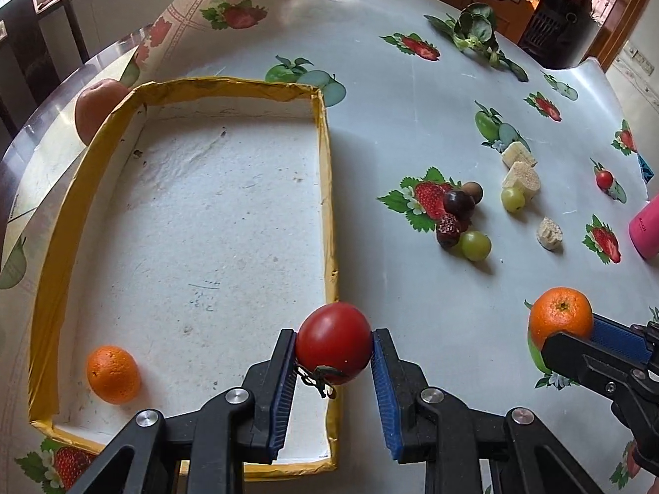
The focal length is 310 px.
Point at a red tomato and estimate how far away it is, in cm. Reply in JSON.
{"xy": [333, 344], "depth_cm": 10.5}
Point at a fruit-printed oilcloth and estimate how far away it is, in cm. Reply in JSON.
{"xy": [398, 98], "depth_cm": 30.8}
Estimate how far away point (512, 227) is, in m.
0.261
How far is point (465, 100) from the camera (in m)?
0.328
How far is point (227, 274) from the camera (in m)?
0.197
